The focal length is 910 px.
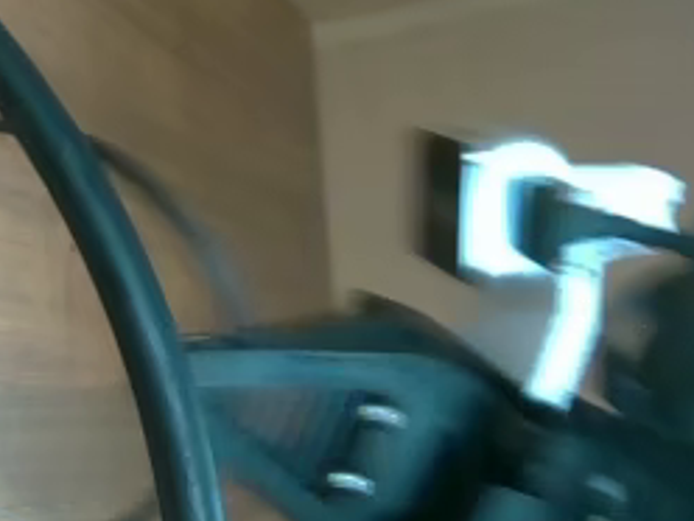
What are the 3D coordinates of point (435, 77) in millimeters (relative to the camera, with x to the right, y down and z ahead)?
(85, -187, 960)

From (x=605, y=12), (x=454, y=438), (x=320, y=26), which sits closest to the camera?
(x=454, y=438)

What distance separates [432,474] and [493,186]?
7.9cm

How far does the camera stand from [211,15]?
762 mm

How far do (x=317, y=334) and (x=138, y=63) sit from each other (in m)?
0.44

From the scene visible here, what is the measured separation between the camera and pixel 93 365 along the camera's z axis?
0.55 meters

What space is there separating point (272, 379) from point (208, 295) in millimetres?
475

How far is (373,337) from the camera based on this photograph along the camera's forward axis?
0.26 m

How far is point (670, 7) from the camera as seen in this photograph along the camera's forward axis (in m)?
0.90

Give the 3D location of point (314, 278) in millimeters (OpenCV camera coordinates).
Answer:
(-36, 19, 923)

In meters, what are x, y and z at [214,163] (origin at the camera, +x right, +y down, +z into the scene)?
(-0.110, -0.078, 0.736)

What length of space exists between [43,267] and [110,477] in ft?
0.46

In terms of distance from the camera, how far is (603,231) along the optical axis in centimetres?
26.7

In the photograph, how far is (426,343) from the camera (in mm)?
258

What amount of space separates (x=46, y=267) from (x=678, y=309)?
1.164 feet

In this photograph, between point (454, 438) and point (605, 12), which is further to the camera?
point (605, 12)

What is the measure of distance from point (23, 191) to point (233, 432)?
31.5 centimetres

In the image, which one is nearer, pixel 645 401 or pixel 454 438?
pixel 454 438

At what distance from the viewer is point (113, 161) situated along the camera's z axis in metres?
0.59

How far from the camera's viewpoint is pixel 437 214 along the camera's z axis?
269mm

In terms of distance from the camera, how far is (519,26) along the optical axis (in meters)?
0.94

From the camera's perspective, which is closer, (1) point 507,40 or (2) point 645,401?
(2) point 645,401

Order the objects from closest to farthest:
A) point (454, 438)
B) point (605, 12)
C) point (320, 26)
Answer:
point (454, 438) → point (605, 12) → point (320, 26)
